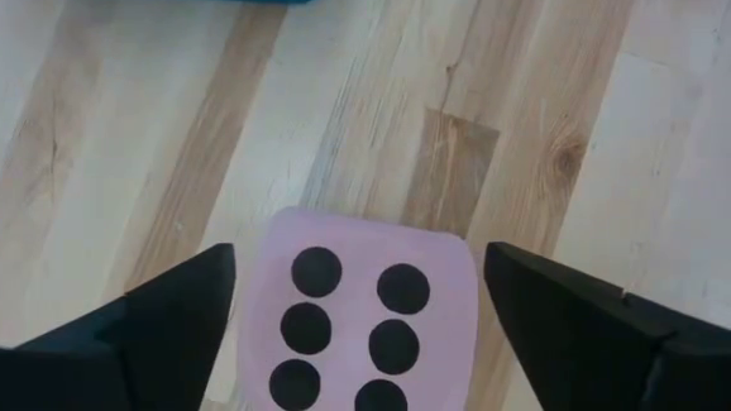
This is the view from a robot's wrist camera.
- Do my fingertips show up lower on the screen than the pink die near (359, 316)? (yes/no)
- No.
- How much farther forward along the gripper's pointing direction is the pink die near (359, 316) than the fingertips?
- 0.015 meters.
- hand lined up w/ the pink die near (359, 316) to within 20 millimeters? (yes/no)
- No.
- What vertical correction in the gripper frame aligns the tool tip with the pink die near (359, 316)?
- 0.030 meters down.
